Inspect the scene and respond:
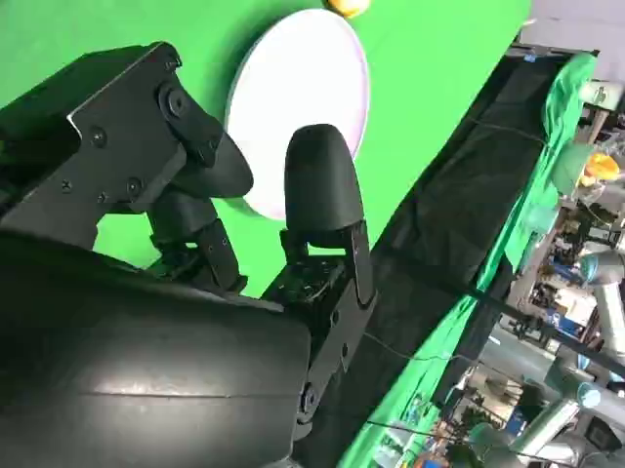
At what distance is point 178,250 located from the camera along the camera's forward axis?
14.0 centimetres

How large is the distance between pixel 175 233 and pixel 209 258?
0.050 feet

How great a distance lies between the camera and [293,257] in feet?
0.440

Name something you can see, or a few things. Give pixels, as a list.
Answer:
- plate [323,67]
- bread [350,7]

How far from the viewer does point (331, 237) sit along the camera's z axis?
0.124 m

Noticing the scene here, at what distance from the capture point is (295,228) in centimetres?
12.9

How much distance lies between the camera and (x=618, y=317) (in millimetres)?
1120

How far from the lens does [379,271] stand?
3.252 feet

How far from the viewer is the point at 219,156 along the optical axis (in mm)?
114

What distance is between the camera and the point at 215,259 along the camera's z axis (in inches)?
5.63

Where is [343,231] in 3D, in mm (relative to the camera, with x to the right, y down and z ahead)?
(10, 0, 121)

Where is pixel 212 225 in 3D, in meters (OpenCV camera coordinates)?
(-0.037, -0.002, 0.143)
